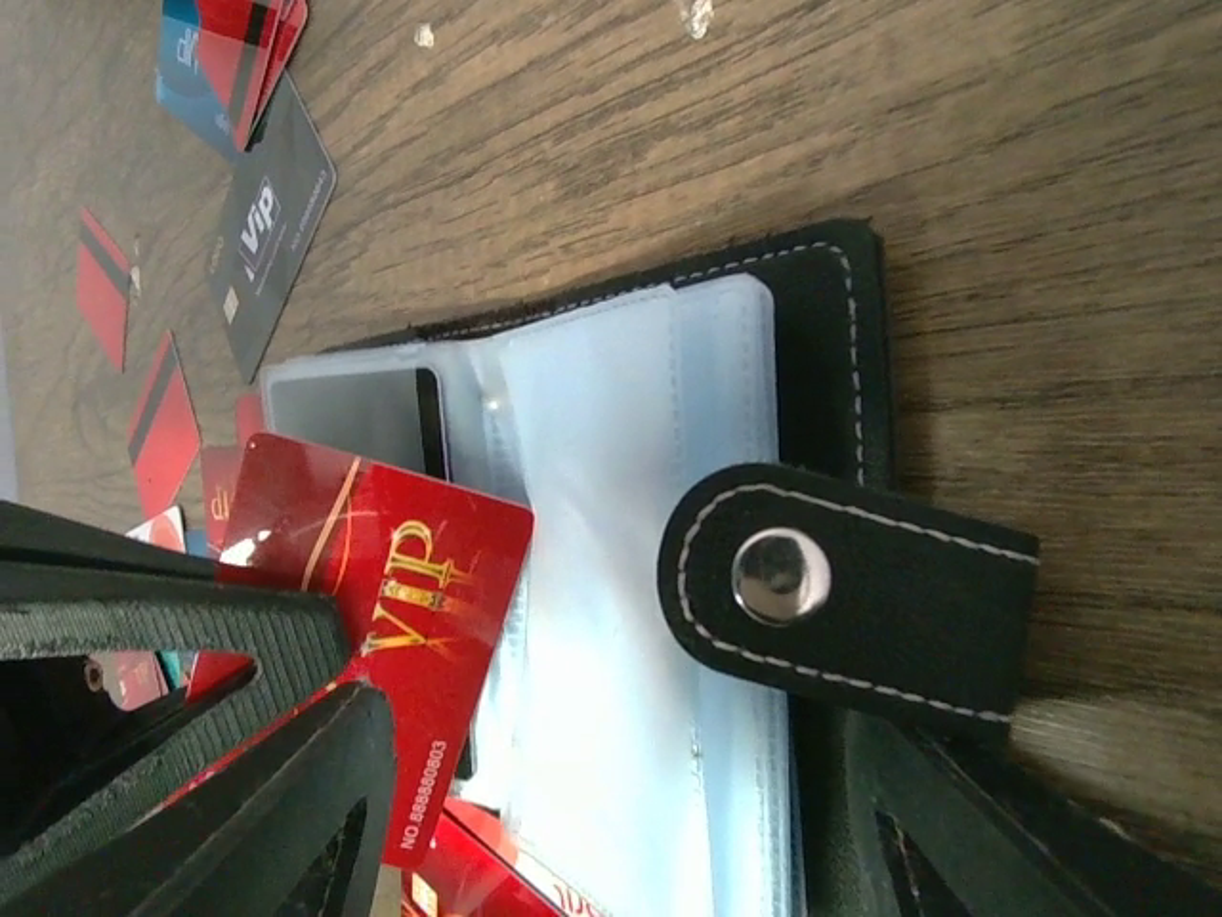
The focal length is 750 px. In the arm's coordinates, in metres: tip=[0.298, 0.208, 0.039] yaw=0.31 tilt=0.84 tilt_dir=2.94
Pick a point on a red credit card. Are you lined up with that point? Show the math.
Red credit card: pixel (417, 554)
Spot straight below the gripper: (691, 696)
Error right in the picture ~ -0.059 m
Error up in the picture ~ 0.014 m
Picture right, in the arm's axes = (cos(yaw), sin(yaw)) = (cos(0.31), sin(0.31)) = (0.952, 0.305)
Picture up, in the arm's axes = (-sin(yaw), cos(yaw)) = (-0.305, 0.952)
Move = error right * picture right + error up * picture up = -0.059 * (0.952, 0.305) + 0.014 * (-0.305, 0.952) = (-0.060, -0.005) m
New position = tip + move = (0.298, 0.208) + (-0.060, -0.005) = (0.238, 0.203) m
Length of the move = sqrt((-0.060)**2 + (-0.005)**2) = 0.060 m
Lined up (within 0.02 m)? 0.060 >= 0.02, so no
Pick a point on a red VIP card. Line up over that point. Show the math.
Red VIP card: pixel (163, 434)
Spot straight below the gripper: (691, 696)
Error right in the picture ~ -0.280 m
Error up in the picture ~ 0.030 m
Picture right, in the arm's axes = (cos(yaw), sin(yaw)) = (cos(0.31), sin(0.31)) = (0.952, 0.305)
Picture up, in the arm's axes = (-sin(yaw), cos(yaw)) = (-0.305, 0.952)
Move = error right * picture right + error up * picture up = -0.280 * (0.952, 0.305) + 0.030 * (-0.305, 0.952) = (-0.276, -0.057) m
New position = tip + move = (0.298, 0.208) + (-0.276, -0.057) = (0.022, 0.151) m
Length of the move = sqrt((-0.276)**2 + (-0.057)**2) = 0.282 m
Lined up already (within 0.02 m)? 0.282 >= 0.02, so no
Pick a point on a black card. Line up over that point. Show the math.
Black card: pixel (281, 186)
Spot straight below the gripper: (691, 696)
Error right in the picture ~ -0.155 m
Error up in the picture ~ 0.104 m
Picture right, in the arm's axes = (cos(yaw), sin(yaw)) = (cos(0.31), sin(0.31)) = (0.952, 0.305)
Picture up, in the arm's axes = (-sin(yaw), cos(yaw)) = (-0.305, 0.952)
Move = error right * picture right + error up * picture up = -0.155 * (0.952, 0.305) + 0.104 * (-0.305, 0.952) = (-0.179, 0.052) m
New position = tip + move = (0.298, 0.208) + (-0.179, 0.052) = (0.119, 0.260) m
Length of the move = sqrt((-0.179)**2 + 0.052**2) = 0.186 m
Lined up already (within 0.02 m)? 0.186 >= 0.02, so no
